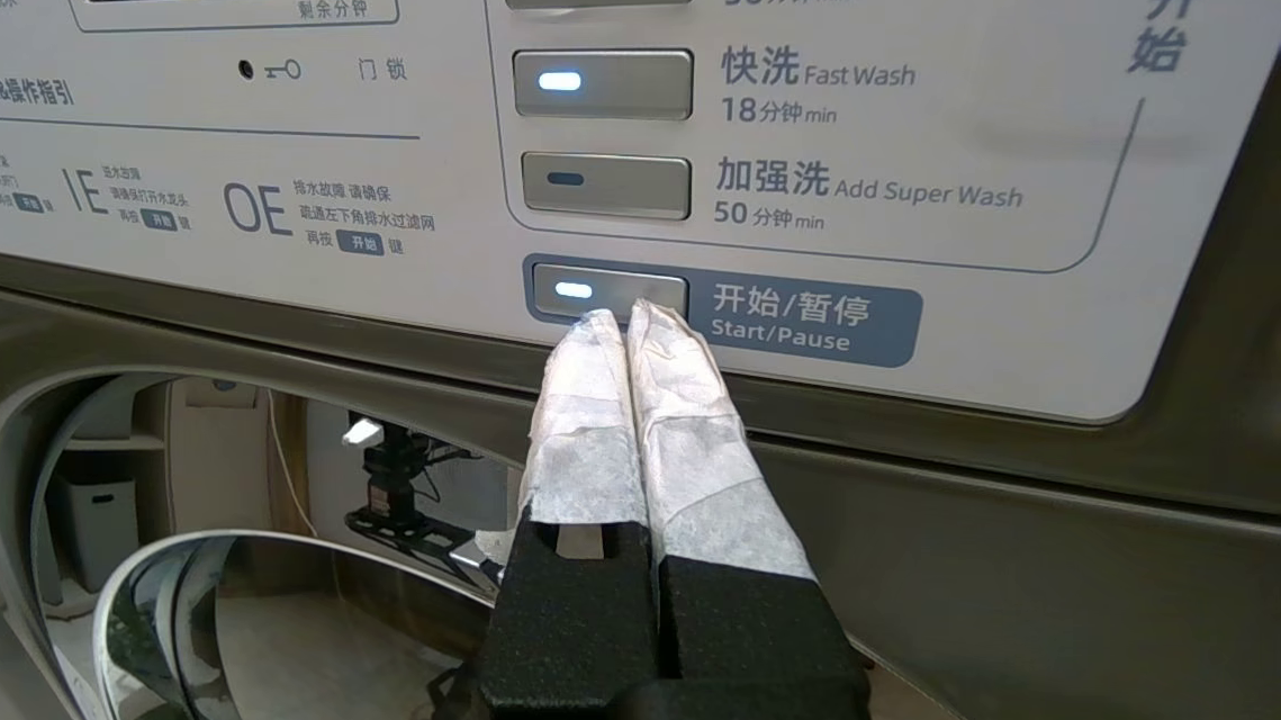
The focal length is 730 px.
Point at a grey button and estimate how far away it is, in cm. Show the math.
Location: (574, 82)
Edges: (515, 84), (692, 84)
Size in the image = 692 - 515 = 177 px
Real size ≈ 3.0 cm
Distance from the camera = focal length · real size / size in the image = 730 · 3.0 / 177 = 12.4 cm
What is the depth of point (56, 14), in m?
0.154
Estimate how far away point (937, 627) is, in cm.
14.4
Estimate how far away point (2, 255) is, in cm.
21.1
